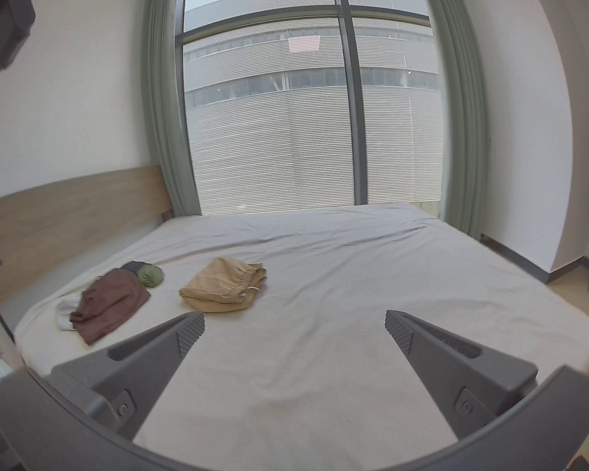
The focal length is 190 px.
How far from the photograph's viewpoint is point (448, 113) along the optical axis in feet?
3.420

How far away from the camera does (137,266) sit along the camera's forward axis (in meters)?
0.685

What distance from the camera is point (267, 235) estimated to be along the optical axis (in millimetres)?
1028

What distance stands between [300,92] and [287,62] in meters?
0.272

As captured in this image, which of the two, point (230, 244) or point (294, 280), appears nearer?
point (294, 280)

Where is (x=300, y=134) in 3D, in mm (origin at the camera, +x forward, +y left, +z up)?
(1392, -49, 778)

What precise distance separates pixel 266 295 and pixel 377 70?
64.36 inches

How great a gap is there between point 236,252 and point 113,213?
2.920ft

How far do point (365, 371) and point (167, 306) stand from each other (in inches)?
23.08

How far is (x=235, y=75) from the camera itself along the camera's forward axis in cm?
121.7

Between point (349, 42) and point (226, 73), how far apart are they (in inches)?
39.34

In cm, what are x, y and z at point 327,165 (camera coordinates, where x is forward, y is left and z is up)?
(147.8, -26.1, 55.3)

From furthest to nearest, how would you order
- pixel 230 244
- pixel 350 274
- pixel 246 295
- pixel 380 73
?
1. pixel 380 73
2. pixel 230 244
3. pixel 350 274
4. pixel 246 295

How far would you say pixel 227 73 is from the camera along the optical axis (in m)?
1.211

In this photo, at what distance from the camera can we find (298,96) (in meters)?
1.280

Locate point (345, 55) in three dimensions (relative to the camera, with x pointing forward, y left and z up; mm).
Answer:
(1105, -400, 1368)

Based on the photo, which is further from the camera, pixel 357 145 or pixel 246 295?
pixel 357 145

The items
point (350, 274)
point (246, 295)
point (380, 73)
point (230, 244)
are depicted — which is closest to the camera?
point (246, 295)

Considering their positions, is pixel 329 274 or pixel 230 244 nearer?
pixel 329 274

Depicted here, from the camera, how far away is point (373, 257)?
72.1 cm

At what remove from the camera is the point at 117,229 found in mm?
969

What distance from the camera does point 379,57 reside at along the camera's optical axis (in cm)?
103.7

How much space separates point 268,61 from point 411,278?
1.708 meters
